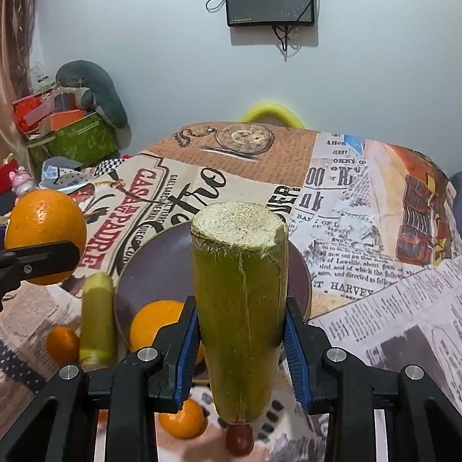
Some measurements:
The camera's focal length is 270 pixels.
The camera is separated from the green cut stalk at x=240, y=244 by 0.083 m.
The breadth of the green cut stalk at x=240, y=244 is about 0.033 m.
